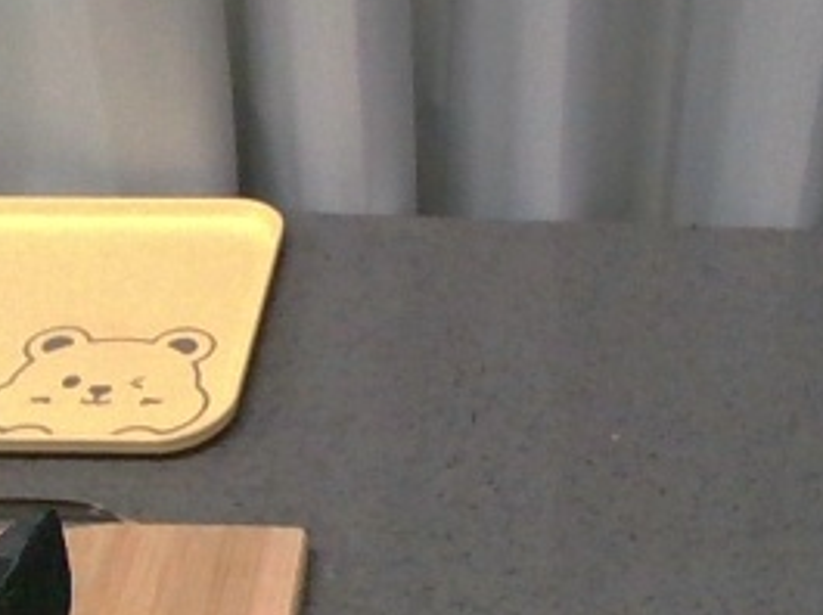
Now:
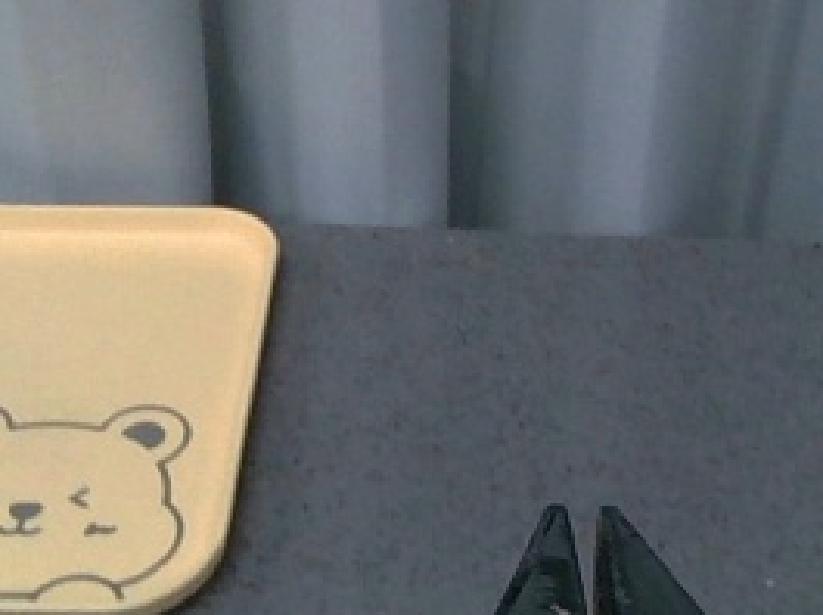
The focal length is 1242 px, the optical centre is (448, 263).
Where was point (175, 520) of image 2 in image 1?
[203, 395]
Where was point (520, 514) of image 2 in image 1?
[444, 395]
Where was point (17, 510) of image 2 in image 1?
[93, 390]
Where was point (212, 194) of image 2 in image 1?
[236, 190]
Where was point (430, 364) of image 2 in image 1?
[392, 305]
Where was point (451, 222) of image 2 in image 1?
[419, 211]
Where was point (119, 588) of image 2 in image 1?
[164, 434]
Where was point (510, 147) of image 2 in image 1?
[462, 153]
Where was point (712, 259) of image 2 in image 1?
[615, 236]
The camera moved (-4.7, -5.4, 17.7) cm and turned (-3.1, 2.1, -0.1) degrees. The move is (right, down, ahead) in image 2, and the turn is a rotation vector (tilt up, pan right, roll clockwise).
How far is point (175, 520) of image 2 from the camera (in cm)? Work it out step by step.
In image 1: (203, 395)
Lens distortion: small
With the camera's turn undone = (203, 395) rotated by (3.1, -2.1, 0.1) degrees = (156, 328)
Disparity in y = 328 - 520 = -192 px
Pixels from centre = 328 - 263 = 65 px
Depth = (focal length · move down - pixels from centre · move ahead) / disparity = (1242 · (-5.4) - 65 · 17.7) / (-192) = (-6706.8 - 1150.5) / (-192) = -7857.3 / (-192) = 40.9 cm
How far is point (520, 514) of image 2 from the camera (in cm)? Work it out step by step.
In image 1: (444, 395)
Lens distortion: small
With the camera's turn undone = (444, 395) rotated by (3.1, -2.1, 0.1) degrees = (398, 327)
Disparity in y = 327 - 514 = -187 px
Pixels from centre = 327 - 263 = 64 px
Depth = (focal length · move down - pixels from centre · move ahead) / disparity = (1242 · (-5.4) - 64 · 17.7) / (-187) = (-6706.8 - 1132.8) / (-187) = -7839.6 / (-187) = 41.9 cm
